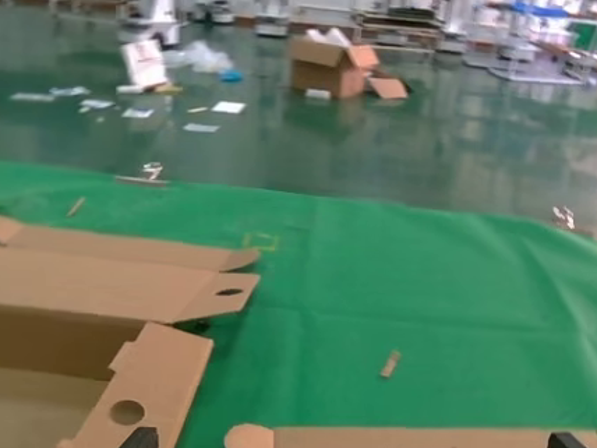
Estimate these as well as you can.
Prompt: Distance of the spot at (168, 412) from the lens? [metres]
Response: It's roughly 0.327 m from the lens.

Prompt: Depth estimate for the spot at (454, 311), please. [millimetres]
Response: The camera is 540 mm from the spot at (454, 311).

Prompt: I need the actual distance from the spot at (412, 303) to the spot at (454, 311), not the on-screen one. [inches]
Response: That's roughly 1.6 in.

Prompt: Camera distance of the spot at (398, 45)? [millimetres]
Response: The depth is 5949 mm.

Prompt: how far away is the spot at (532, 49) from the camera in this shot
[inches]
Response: Somewhere near 217.0 in.

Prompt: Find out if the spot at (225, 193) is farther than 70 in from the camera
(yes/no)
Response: No.

